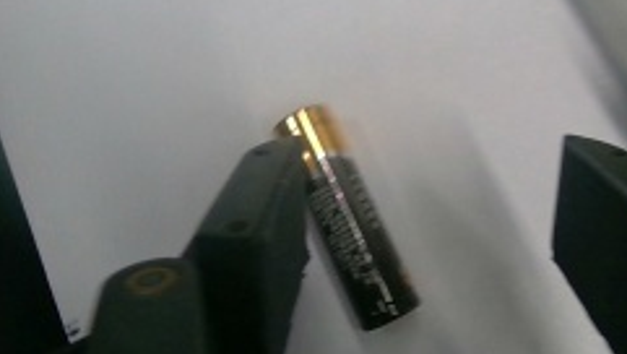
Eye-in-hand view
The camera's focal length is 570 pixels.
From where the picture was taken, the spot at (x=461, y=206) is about 12.9cm away.
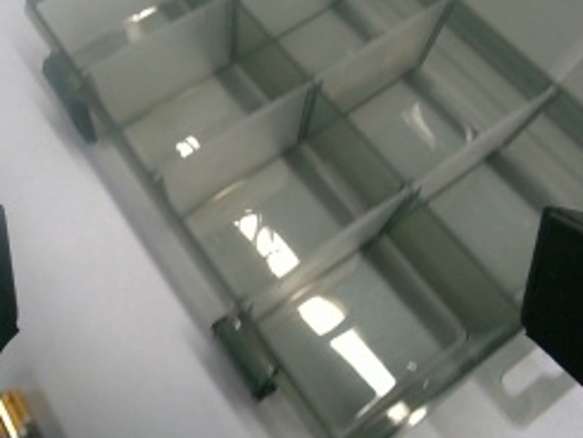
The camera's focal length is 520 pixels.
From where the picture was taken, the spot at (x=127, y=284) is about 18.7cm away.
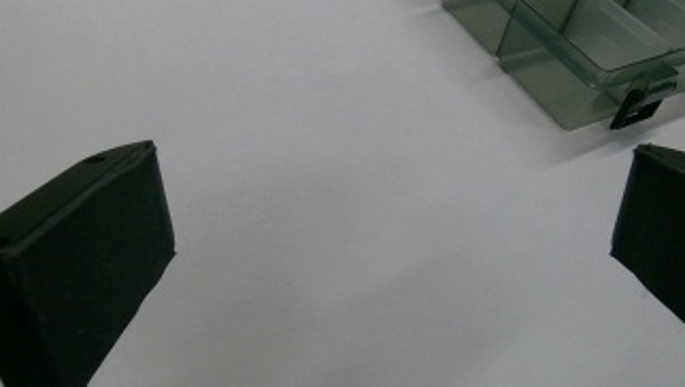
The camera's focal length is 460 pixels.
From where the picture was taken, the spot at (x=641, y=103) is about 21.9cm away.
